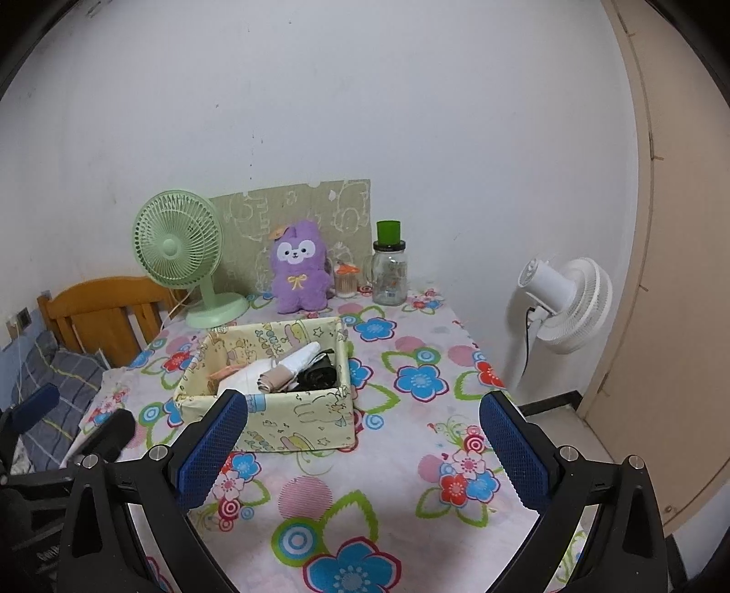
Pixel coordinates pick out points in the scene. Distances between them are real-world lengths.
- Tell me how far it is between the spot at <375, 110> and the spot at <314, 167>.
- approx. 21.2 cm
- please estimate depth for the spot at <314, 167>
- approx. 61.8 cm
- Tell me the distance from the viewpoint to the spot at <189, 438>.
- approx. 7.2 cm
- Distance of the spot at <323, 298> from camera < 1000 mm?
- yes
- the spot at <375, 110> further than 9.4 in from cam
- yes
